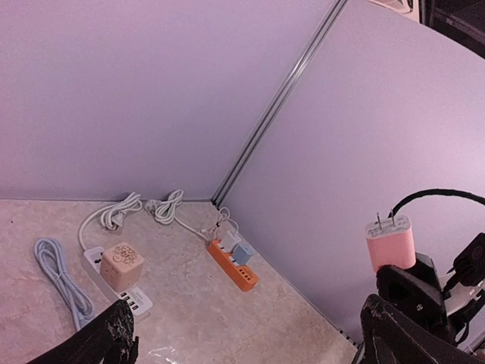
Input: To set a cup at the far right of the pair in the image, next to which object should it go, the beige cube located at 122,265 or the plug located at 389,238? Answer in JSON.
Output: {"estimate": "the plug"}
Input: If you had to nudge the plug into the gripper's reach, which direction, left or right, in the camera frame would you nudge it? Answer in JSON.
Output: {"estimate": "left"}
Input: Sorting items by how far they are from the camera, closest first, does the beige cube located at 122,265 come after the plug? Answer in JSON.
Output: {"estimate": "yes"}
